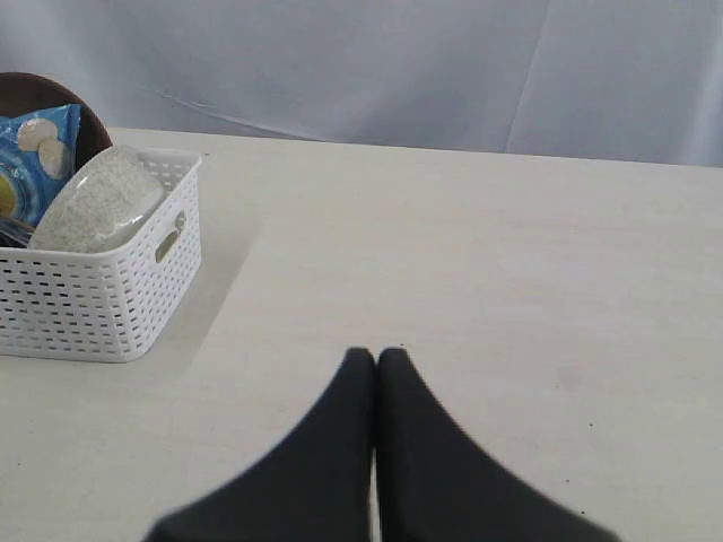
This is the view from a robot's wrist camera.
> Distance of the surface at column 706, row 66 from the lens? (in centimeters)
73.8
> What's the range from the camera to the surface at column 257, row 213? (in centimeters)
52.6
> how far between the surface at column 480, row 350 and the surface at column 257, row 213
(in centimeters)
25.2
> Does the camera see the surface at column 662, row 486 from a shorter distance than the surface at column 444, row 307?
Yes
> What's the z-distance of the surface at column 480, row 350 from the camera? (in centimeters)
38.2
